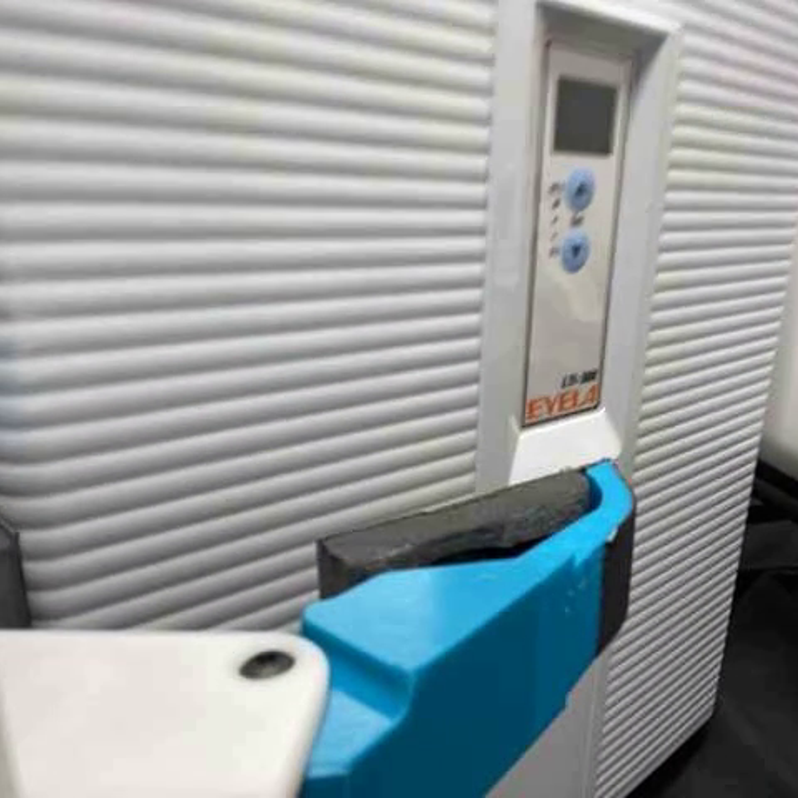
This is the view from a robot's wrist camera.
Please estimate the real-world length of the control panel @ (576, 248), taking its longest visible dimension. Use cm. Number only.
11.3
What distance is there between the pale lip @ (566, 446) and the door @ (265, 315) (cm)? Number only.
12.0
